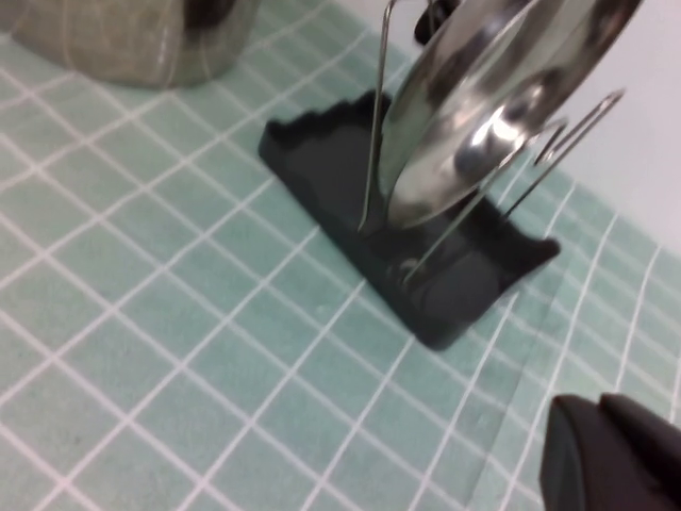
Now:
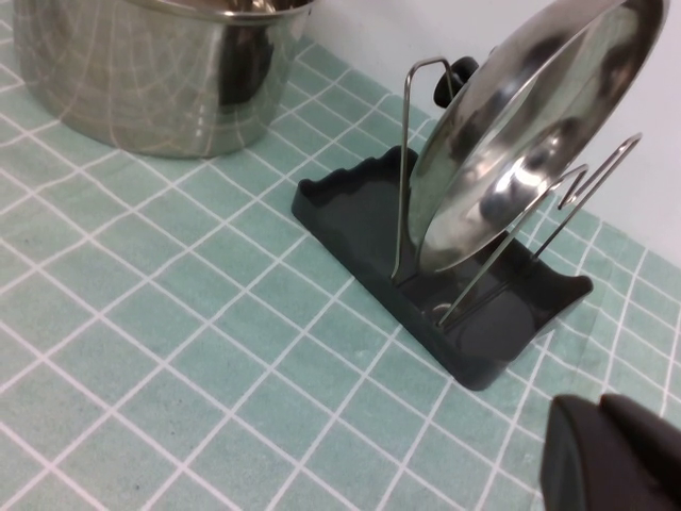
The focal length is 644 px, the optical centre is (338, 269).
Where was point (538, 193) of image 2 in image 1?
[515, 147]
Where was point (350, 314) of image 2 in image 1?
[313, 267]
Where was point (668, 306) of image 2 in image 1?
[634, 273]
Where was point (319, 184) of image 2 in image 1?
[288, 126]
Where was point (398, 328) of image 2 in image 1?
[362, 283]
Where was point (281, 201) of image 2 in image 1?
[247, 141]
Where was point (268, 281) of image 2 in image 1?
[229, 227]
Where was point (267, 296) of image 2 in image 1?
[227, 243]
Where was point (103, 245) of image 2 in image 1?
[52, 177]
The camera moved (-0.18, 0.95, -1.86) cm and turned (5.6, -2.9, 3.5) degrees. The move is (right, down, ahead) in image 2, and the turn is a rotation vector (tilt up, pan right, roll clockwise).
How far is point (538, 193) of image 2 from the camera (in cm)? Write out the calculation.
Same point in image 1: (515, 147)
Lens distortion: small
Without the rotation = (515, 147) rotated by (-5.6, 2.9, -3.5) degrees = (542, 198)
Disparity in y = 198 - 193 = 5 px, too small to triangulate
Depth by eye ≈ 48.6 cm
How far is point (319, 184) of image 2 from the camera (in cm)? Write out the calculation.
Same point in image 1: (288, 126)
Lens distortion: small
Without the rotation = (288, 126) rotated by (-5.6, 2.9, -3.5) degrees = (315, 193)
Disparity in y = 193 - 184 = 9 px, too small to triangulate
Depth by eye ≈ 51.6 cm
